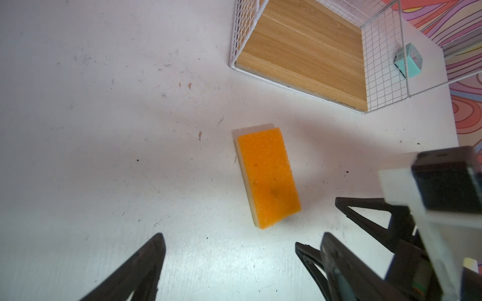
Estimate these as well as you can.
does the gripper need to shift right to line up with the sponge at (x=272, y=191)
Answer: yes
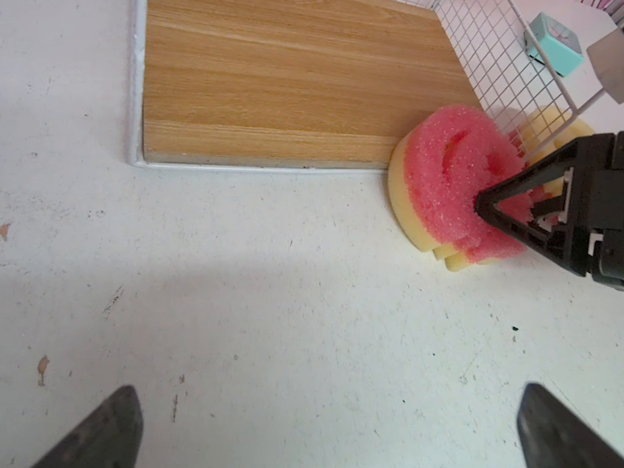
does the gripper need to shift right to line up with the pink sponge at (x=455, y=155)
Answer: yes
